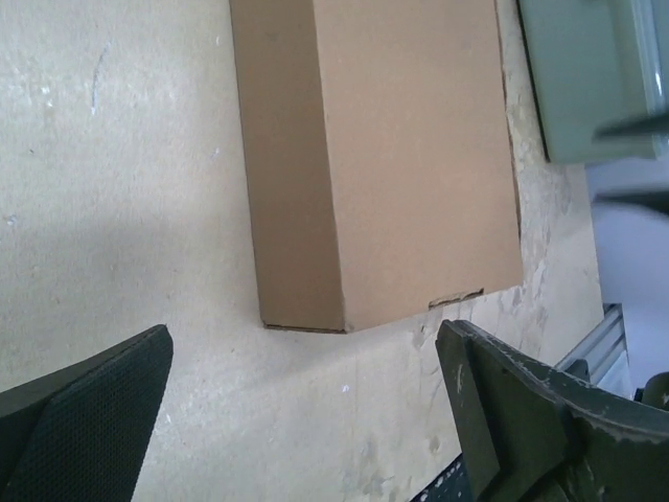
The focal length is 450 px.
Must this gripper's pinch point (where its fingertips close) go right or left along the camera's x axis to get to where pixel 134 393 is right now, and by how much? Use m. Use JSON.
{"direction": "left", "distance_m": 0.046}

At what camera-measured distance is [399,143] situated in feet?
0.73

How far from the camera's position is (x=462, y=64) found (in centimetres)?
27.5

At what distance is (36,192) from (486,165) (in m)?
0.24

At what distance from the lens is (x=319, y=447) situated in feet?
0.83

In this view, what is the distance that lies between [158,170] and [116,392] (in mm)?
117

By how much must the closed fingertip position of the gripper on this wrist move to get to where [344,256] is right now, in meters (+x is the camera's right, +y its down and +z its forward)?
(0.012, -0.023, 0.041)

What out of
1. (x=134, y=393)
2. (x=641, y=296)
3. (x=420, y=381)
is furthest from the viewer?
(x=641, y=296)

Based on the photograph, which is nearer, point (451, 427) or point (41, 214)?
point (41, 214)

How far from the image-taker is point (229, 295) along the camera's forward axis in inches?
8.66

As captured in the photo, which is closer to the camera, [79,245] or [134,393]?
[134,393]

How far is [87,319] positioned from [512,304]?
1.234ft

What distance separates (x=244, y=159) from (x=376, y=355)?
0.15 metres

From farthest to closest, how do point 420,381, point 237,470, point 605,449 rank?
1. point 420,381
2. point 237,470
3. point 605,449

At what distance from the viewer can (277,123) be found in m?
0.21

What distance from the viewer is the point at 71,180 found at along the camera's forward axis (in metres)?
0.17

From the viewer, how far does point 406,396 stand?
31.0 cm

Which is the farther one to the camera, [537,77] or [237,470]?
[537,77]

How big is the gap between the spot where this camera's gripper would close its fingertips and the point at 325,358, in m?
0.12

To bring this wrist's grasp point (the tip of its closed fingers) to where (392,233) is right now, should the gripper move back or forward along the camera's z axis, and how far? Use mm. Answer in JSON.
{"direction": "forward", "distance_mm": 65}

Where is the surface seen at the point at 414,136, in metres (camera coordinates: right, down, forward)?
(0.041, -0.059, 0.233)

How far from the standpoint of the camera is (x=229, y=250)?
22.2 centimetres

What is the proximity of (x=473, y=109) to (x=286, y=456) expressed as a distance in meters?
0.23

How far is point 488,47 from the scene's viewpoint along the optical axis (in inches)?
11.86

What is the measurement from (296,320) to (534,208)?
37.7cm

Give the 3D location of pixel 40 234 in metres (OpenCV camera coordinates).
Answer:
(-0.109, -0.006, 0.166)

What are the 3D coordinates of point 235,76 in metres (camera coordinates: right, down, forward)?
(-0.051, -0.090, 0.232)
